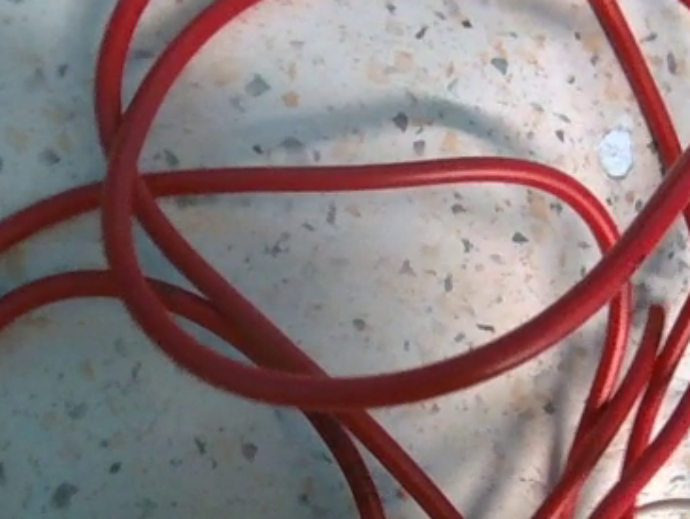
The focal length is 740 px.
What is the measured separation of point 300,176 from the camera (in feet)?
0.327

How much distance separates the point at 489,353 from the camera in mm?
66

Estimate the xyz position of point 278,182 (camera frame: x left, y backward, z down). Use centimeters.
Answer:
(0.9, -9.9, -1.0)

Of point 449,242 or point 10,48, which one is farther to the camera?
point 449,242

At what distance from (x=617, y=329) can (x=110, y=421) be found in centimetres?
7.7

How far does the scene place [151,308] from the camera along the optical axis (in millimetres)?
75

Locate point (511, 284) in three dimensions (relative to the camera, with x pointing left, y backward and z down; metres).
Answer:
(-0.026, -0.115, 0.004)

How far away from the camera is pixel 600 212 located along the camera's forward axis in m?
0.118

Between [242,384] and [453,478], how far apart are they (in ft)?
0.175

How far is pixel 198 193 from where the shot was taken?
95 millimetres

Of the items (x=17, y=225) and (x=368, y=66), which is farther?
(x=368, y=66)

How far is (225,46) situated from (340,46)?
0.054 ft

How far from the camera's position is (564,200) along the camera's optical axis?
11.8cm

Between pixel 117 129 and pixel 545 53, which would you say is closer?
pixel 117 129

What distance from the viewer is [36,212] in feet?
0.282

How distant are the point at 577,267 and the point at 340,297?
0.042m

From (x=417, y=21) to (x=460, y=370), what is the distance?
2.46 inches

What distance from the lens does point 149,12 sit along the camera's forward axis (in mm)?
95

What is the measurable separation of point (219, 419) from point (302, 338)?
0.016 m

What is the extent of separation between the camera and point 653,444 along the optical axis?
0.345 feet

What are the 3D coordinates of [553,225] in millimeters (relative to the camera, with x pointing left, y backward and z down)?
(-33, -118, -5)
